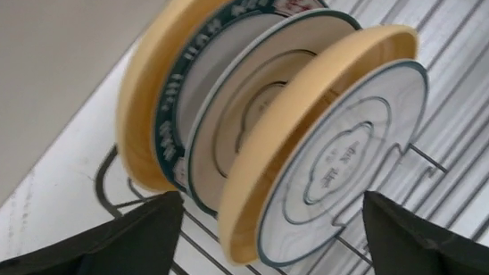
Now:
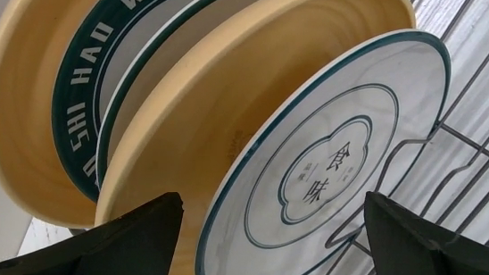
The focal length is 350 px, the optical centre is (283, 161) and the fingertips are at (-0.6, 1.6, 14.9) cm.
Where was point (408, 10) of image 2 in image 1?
[415, 45]
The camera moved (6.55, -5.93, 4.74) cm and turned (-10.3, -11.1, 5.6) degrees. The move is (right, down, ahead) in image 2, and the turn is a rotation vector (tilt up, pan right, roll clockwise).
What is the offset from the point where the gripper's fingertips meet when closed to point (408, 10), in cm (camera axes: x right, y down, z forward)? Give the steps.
In image 1: (415, 45)
Lens distortion: small
Without the rotation = (415, 45) rotated by (10.3, 11.1, -5.6) degrees = (498, -66)
Disparity in x = 498 − 408 = 90 px
Pixels from centre = 498 − 283 = 215 px
Depth = (focal length × move right − pixels from centre × move ahead) / disparity = (350 × 6.55 − 215 × 4.74) / 90 = (2292.5 − 1019.1) / 90 = 1273.4 / 90 = 14.1 cm
Right of the camera = (x − centre x) × depth / focal length = (408 − 283) × 14.1 / 350 = 5.0 cm
Down from the camera = (y − centre y) × depth / focal length = (10 − 161) × 14.1 / 350 = -6.1 cm
Offset = (right, down, depth) − fingertips = (5.0, -6.1, 14.1) − (-0.6, 1.6, 14.9) = (5.6, -7.7, -0.8) cm
Between the fingers? no
